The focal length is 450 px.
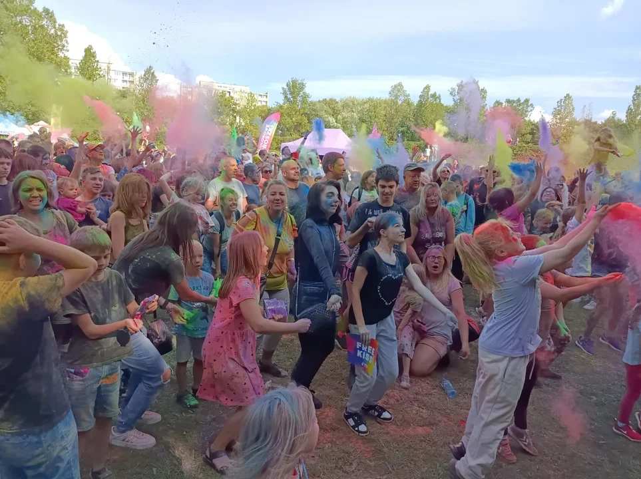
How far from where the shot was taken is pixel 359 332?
3.53 m

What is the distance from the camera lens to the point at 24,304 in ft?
5.66

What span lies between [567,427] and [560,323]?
98 centimetres

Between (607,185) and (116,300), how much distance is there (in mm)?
5504

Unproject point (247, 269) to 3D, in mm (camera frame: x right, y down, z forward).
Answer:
(-483, 202, 3025)

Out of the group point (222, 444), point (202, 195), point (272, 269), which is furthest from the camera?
point (202, 195)

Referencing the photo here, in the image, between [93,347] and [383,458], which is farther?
[383,458]

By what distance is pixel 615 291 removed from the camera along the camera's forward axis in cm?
469

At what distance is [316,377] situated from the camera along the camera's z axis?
15.4ft

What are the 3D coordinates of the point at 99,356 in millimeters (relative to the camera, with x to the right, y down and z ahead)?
(-1228, 649, 2525)

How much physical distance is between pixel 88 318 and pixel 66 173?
5.06 metres

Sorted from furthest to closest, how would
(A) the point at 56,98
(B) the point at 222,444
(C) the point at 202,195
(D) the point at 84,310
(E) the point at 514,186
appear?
(A) the point at 56,98 > (E) the point at 514,186 > (C) the point at 202,195 > (B) the point at 222,444 > (D) the point at 84,310

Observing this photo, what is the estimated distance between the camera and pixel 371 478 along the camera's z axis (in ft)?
10.6

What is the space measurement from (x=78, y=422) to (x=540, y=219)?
5518mm

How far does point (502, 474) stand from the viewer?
132 inches

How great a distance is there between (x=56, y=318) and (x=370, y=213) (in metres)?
2.83

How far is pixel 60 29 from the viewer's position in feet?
48.9

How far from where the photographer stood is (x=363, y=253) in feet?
11.9

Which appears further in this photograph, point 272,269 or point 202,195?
point 202,195

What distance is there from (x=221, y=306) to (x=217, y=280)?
974 millimetres

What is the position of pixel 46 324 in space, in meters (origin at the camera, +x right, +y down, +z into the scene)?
(-1.15, 0.35, 1.90)

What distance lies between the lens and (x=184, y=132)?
393 inches

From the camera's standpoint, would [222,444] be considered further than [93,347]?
Yes
